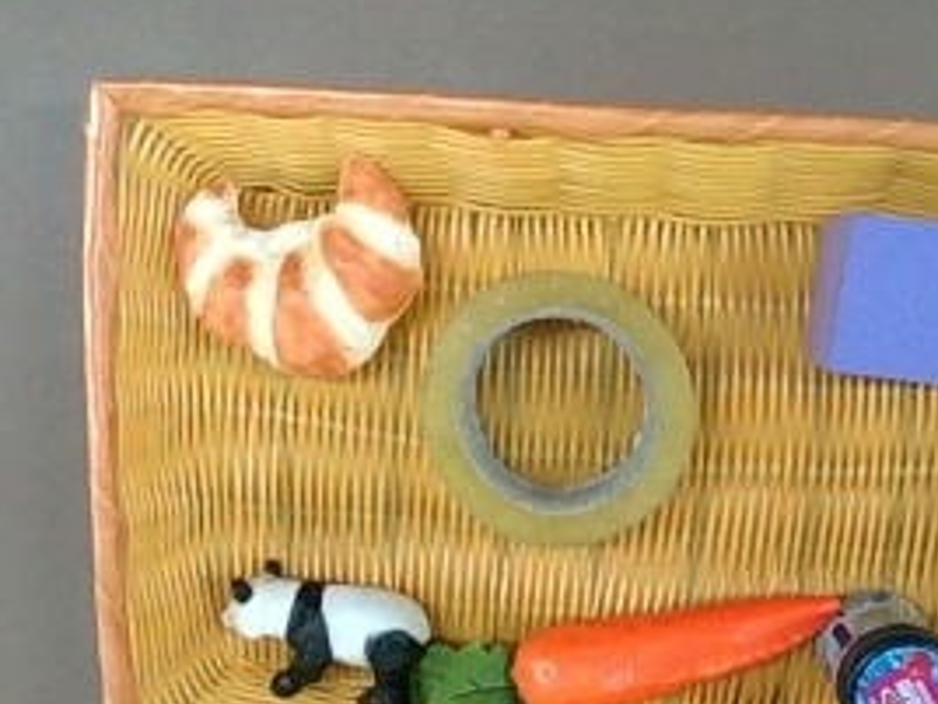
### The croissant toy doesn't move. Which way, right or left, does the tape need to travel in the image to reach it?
Left.

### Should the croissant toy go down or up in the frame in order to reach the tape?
Down.

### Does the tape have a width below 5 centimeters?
No.

